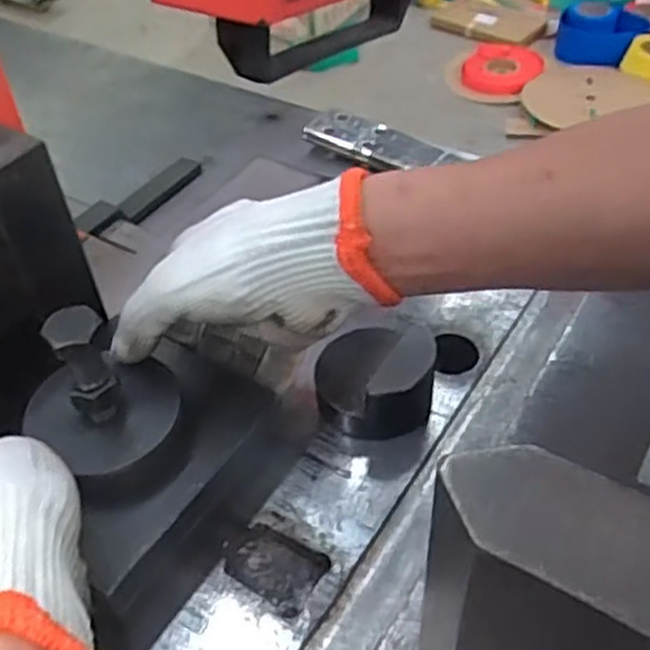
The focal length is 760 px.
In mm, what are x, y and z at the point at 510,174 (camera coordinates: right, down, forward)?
(78, -63, 320)

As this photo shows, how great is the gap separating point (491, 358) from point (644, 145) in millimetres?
185

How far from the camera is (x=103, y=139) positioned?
3.100 feet

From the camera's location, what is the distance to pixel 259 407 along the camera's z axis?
1.341ft

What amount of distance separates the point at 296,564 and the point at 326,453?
62 mm

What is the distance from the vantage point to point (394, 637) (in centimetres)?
35.1

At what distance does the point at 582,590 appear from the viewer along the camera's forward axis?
20.2 cm

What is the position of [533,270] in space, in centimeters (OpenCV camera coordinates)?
(9.2, -2.4, 33.7)

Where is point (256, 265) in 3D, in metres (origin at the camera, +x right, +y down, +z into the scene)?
(-0.030, -0.026, 0.330)

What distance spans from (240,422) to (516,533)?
8.28 inches

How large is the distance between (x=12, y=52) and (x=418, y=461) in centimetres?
93.6

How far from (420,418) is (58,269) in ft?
0.699

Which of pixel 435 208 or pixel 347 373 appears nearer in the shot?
pixel 435 208

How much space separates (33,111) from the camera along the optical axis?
96.9cm

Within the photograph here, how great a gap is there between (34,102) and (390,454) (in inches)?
31.22

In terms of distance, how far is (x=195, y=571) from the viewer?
378 mm

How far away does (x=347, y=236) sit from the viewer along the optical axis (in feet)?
1.052

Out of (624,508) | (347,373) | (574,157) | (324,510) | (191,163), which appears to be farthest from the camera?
(191,163)

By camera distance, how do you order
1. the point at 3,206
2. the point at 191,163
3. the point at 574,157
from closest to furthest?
the point at 574,157 < the point at 3,206 < the point at 191,163

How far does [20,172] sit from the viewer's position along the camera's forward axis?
351 millimetres

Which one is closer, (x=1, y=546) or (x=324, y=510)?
(x=1, y=546)

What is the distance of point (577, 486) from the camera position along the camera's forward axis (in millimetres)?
224
